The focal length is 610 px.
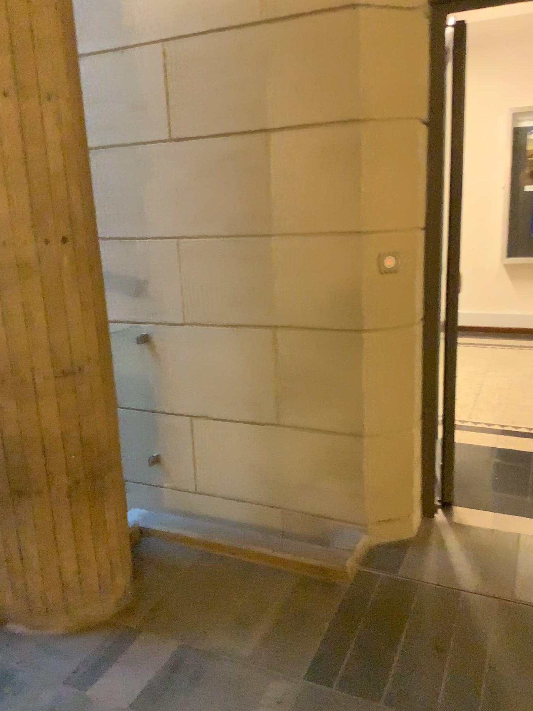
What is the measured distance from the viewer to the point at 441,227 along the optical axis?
8.21 ft

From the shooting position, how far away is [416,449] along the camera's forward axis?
8.72 ft

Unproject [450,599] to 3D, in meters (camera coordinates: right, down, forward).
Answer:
(0.66, 0.88, 2.23)

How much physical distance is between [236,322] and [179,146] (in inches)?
30.4

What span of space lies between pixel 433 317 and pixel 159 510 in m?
1.60

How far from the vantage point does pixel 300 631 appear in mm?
2112

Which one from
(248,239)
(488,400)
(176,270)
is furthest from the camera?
(488,400)

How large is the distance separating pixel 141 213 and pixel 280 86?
82 cm

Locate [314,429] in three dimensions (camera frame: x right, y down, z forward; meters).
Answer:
(0.21, 0.31, 2.60)

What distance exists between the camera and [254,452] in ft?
9.04

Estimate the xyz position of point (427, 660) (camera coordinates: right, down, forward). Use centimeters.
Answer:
(51, 97, 197)

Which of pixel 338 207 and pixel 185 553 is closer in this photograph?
pixel 338 207

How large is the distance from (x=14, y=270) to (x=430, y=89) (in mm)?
1673

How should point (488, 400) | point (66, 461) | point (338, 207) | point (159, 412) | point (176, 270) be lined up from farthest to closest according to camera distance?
1. point (488, 400)
2. point (159, 412)
3. point (176, 270)
4. point (338, 207)
5. point (66, 461)

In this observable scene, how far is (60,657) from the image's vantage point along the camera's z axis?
2052 mm

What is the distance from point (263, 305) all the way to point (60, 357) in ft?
2.91

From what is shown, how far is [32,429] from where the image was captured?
2.00 metres

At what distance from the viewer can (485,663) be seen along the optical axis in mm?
1949

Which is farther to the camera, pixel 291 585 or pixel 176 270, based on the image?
pixel 176 270

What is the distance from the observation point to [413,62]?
7.30 ft

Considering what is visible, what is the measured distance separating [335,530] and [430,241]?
4.19 feet

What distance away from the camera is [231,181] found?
247 cm

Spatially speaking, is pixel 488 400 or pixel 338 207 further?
pixel 488 400
